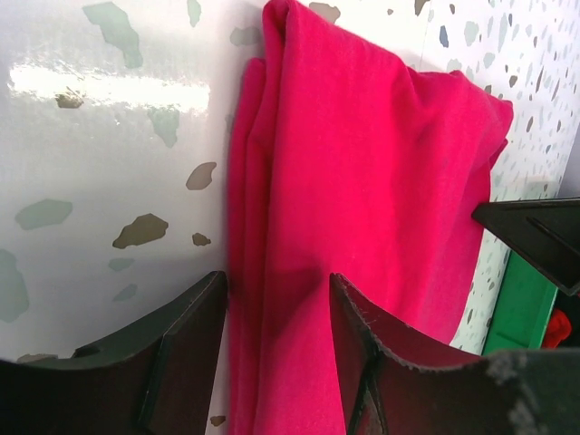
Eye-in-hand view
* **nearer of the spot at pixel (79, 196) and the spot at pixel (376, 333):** the spot at pixel (376, 333)
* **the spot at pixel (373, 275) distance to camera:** 18.2 cm
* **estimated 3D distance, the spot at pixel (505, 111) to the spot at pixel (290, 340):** 20.5 cm
